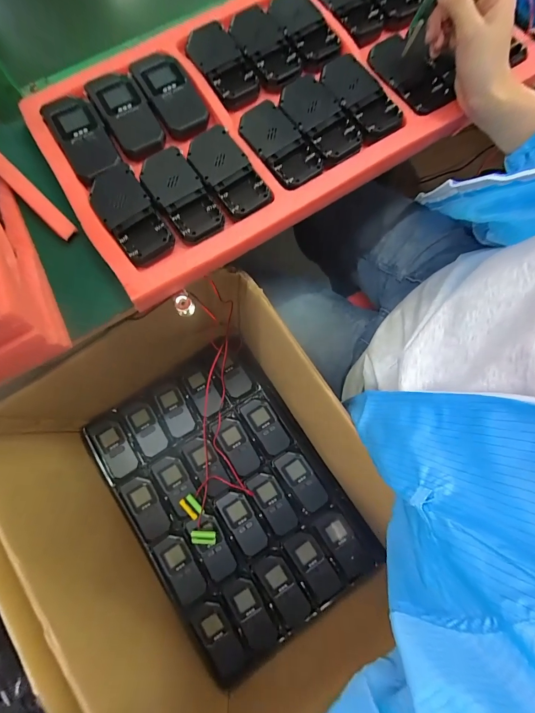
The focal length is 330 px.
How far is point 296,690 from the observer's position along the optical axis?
1.501 ft

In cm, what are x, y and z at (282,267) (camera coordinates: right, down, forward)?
(3.1, -23.0, 84.7)

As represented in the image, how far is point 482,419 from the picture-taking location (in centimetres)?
23.3

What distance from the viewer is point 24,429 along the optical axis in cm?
45.0

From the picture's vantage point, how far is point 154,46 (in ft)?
1.281

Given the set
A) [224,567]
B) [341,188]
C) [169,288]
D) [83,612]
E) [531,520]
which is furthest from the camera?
[224,567]

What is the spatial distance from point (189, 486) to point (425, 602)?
0.452 meters

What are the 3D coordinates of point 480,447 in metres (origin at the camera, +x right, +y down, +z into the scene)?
(0.140, 0.061, 0.230)

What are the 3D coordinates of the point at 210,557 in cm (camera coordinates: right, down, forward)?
(-10.7, 36.5, 58.5)

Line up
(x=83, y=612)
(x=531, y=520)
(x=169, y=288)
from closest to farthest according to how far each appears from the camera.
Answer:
(x=531, y=520)
(x=169, y=288)
(x=83, y=612)

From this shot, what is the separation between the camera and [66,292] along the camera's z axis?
364mm

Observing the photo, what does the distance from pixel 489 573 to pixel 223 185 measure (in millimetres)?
392

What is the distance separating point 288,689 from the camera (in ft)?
1.507

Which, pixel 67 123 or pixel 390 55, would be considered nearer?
pixel 67 123

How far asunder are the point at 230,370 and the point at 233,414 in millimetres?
89

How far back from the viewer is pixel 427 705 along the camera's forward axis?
0.595 feet

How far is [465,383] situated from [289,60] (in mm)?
441

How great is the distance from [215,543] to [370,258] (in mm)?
592

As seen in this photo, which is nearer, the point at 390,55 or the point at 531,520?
the point at 531,520

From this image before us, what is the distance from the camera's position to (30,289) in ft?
1.016

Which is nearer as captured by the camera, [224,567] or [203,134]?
[203,134]

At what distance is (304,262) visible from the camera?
85.7 centimetres

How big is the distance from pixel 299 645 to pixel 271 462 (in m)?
0.280
